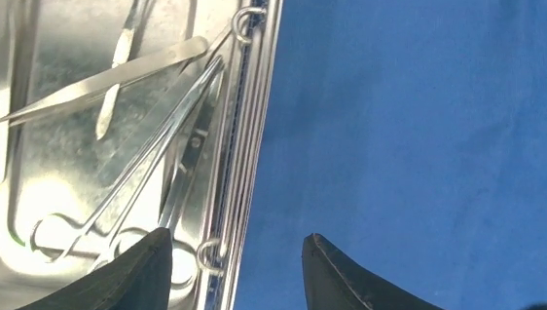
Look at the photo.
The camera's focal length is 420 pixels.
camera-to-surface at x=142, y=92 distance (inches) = 9.8
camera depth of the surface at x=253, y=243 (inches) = 10.1
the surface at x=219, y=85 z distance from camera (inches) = 10.0
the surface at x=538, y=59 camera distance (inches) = 10.8
